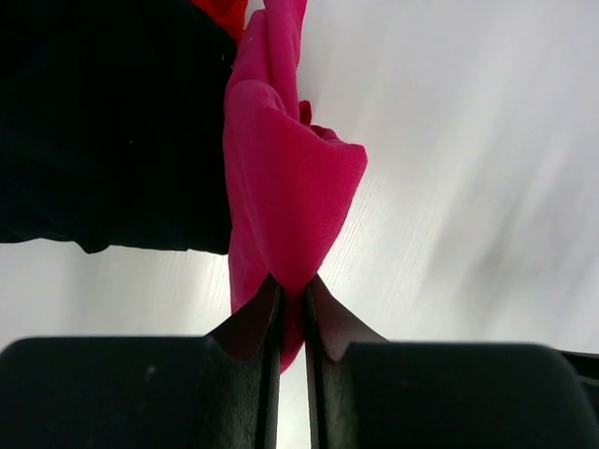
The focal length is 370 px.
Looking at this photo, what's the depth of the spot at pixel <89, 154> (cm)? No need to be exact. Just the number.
24
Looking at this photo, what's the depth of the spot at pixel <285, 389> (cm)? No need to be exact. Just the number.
48
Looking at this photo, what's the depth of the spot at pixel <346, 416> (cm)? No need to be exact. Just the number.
4
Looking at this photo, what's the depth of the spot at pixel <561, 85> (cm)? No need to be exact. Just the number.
42
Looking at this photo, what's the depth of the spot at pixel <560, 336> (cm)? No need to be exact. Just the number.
56
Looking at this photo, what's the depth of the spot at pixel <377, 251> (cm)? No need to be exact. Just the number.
44
